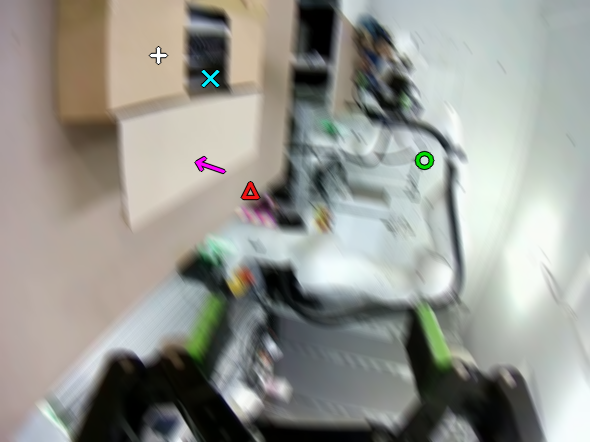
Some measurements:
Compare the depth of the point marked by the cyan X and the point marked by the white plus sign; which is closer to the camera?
the point marked by the white plus sign

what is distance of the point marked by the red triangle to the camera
89.1 centimetres

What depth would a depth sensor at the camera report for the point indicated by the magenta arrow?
44.0 centimetres

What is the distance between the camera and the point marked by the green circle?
307.4 centimetres

